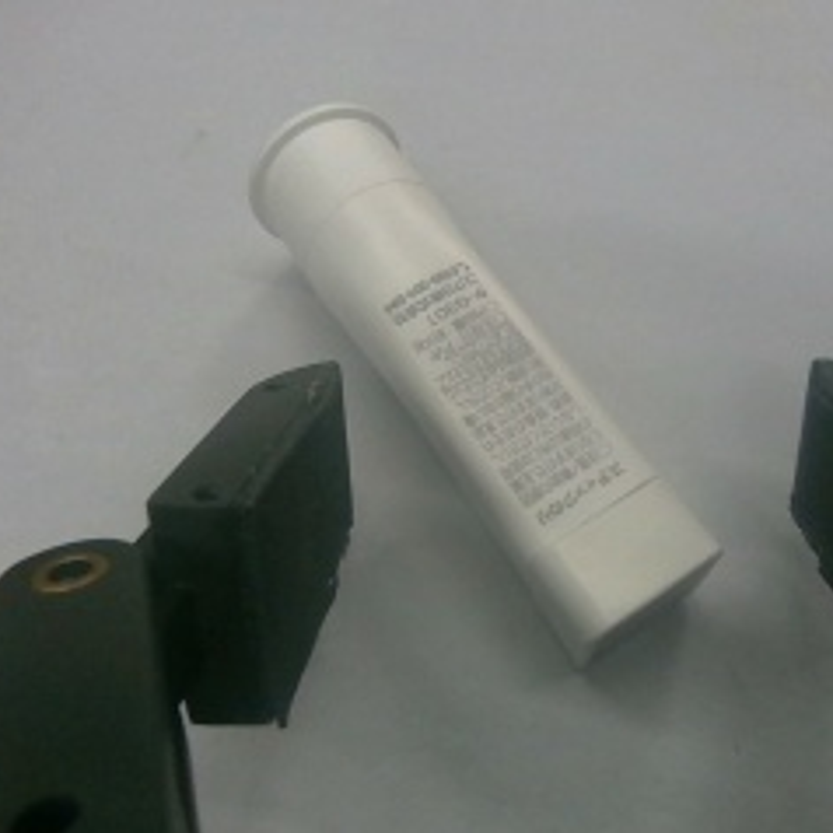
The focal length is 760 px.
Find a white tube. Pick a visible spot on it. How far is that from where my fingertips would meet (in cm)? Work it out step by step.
Where the fingertips would meet: at (580, 464), depth ≈ 11.2 cm
White tube: at (610, 551), depth ≈ 8.6 cm
Ahead = object depth - fingertip depth = 8.6 - 11.2 = -2.6 cm
Right of the fingertips ≈ 0.1 cm
Down from the fingertips ≈ 0.8 cm
Total distance = sqrt(ahead^2 + right^2 + down^2) = sqrt((-2.6)^2 + 0.1^2 + 0.8^2) = 2.7 cm
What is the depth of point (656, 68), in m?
0.159
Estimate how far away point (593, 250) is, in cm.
13.5
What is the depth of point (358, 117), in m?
0.118
